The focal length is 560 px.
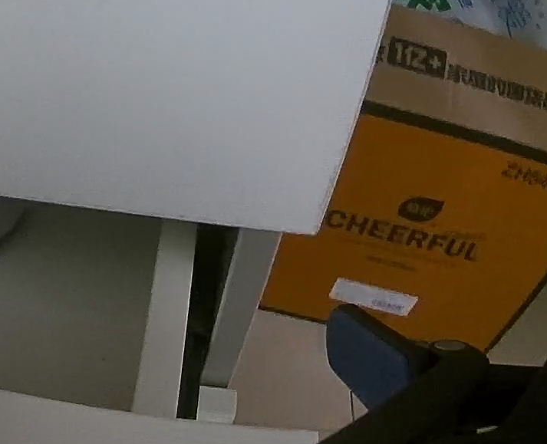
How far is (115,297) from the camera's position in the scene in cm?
30.2

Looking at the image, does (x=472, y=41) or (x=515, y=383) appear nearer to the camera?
(x=515, y=383)

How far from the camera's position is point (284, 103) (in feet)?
0.49

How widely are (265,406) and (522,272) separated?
32.5 centimetres

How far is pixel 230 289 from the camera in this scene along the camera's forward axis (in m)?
0.24

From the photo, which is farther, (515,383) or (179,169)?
(179,169)

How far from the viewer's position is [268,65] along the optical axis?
0.14 meters

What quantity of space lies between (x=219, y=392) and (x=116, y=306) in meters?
0.07

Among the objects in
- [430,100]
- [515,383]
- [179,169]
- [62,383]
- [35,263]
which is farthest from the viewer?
[430,100]

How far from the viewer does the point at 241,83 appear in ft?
0.47

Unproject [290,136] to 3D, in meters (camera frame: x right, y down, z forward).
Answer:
(0.005, -0.024, 0.158)

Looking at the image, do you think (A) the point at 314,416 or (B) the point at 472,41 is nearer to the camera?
(B) the point at 472,41

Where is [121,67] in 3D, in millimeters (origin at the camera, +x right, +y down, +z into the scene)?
(-38, -40, 139)

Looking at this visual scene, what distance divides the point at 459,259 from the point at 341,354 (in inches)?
20.22

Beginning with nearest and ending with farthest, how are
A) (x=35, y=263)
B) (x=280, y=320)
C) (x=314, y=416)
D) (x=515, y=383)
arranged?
(x=515, y=383)
(x=35, y=263)
(x=314, y=416)
(x=280, y=320)

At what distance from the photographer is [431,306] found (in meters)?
0.66

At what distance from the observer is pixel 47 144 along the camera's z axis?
15.5 centimetres

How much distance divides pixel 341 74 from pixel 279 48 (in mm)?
18

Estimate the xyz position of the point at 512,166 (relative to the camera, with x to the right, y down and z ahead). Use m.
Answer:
(0.233, -0.047, 0.513)

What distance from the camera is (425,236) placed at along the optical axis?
0.59m

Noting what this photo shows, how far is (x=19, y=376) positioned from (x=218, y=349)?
0.326ft

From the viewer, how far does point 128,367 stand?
0.898ft

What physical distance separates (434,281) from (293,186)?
0.50 metres
